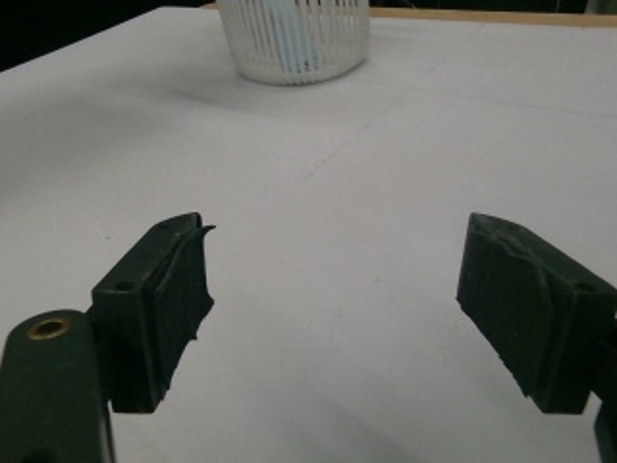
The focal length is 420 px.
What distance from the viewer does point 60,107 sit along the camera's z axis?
39.1 cm

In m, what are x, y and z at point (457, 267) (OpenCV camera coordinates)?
(0.064, 0.015, 0.180)

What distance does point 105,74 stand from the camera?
1.450ft

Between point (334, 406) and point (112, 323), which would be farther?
point (334, 406)

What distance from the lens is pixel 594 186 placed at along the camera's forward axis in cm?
20.3

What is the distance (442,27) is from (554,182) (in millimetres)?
256

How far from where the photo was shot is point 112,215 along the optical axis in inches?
9.62

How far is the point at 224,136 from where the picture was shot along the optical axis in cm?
29.7

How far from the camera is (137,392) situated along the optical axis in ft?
0.245

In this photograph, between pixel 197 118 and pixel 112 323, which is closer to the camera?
pixel 112 323

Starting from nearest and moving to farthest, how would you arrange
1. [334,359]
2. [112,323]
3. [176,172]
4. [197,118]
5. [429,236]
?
[112,323] < [334,359] < [429,236] < [176,172] < [197,118]

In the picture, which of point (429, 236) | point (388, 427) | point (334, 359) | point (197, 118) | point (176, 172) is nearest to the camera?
point (388, 427)

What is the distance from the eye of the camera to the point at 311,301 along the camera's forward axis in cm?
17.7

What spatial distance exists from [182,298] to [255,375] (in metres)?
0.081

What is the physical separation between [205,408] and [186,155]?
0.604 feet

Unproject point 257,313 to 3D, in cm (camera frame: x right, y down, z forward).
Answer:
(-2.2, 3.5, 17.6)

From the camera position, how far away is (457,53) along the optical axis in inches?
13.68

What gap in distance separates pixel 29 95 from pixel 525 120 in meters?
0.461

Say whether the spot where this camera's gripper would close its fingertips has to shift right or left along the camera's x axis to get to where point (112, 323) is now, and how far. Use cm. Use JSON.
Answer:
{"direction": "left", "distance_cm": 4.0}

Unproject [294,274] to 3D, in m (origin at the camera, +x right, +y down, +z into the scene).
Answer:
(-0.007, 0.020, 0.190)

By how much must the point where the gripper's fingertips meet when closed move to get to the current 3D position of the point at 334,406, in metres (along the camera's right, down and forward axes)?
(0.002, 0.051, 0.030)

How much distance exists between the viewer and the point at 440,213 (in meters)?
0.206

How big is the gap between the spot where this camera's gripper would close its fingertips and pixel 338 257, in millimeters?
82

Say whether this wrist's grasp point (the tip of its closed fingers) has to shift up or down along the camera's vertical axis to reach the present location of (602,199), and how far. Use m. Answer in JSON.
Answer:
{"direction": "up", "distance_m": 0.023}

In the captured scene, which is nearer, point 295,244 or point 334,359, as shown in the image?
point 334,359

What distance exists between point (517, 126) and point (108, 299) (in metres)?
0.253

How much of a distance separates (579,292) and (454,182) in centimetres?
16.0
